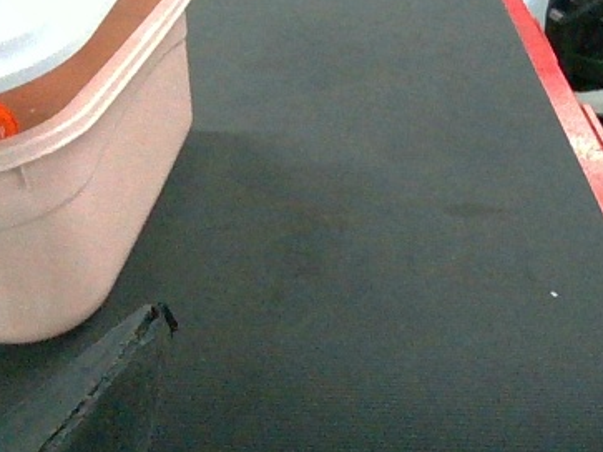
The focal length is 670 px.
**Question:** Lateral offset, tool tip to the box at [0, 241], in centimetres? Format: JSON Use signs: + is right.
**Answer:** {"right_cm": -19}

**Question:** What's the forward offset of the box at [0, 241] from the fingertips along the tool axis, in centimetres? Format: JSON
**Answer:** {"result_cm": 18}

